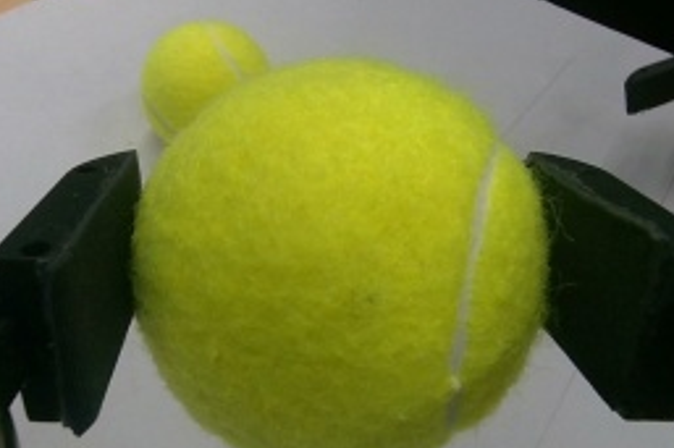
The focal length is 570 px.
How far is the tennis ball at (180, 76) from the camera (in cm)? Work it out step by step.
Physical span ≈ 5.8 cm
Opposite edges: (144, 103), (242, 32)
Apparent span = √((242 - 144)² + (103 - 32)²) = 121 px
Distance = focal length · physical span / apparent span = 570 · 5.8 / 121 = 27.3 cm
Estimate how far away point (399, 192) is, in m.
0.061
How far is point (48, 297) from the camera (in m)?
0.071
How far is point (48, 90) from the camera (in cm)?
32.6
